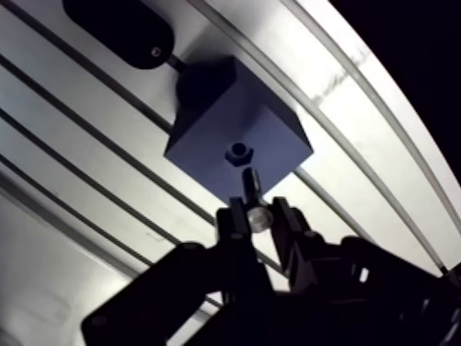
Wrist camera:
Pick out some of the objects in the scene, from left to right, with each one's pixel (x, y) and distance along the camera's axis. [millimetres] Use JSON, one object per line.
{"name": "black plastic part", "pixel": [131, 29], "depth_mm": 254}
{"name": "blue box", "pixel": [222, 103], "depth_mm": 220}
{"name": "black plastic part", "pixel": [239, 155], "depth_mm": 248}
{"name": "black plastic part", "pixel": [251, 184], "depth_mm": 192}

